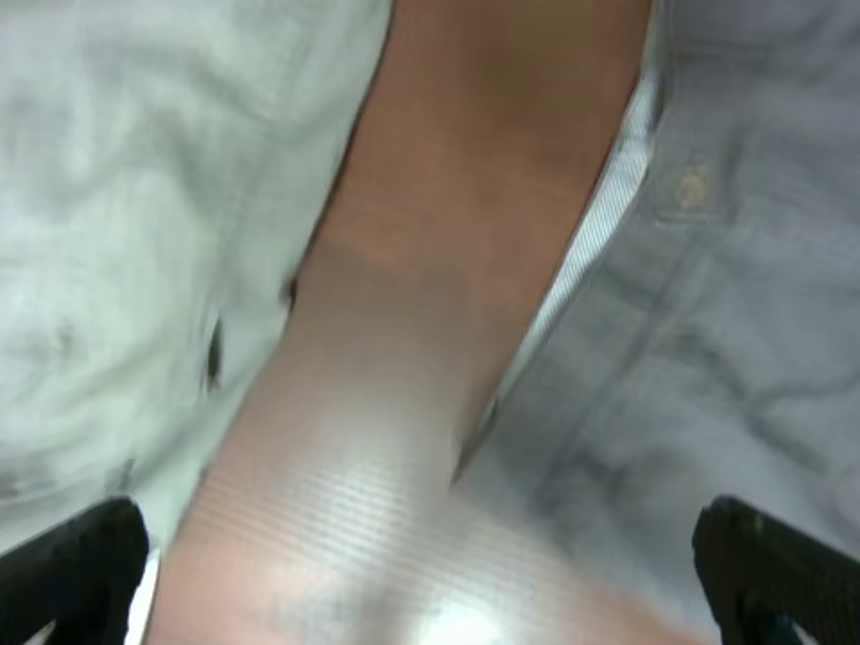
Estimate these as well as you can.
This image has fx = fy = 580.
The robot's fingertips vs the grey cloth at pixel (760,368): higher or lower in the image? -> lower
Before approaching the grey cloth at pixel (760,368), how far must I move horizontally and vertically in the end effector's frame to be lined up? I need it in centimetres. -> right: 18.3, down: 8.8
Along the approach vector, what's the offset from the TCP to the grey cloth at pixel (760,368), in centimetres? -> 20.0
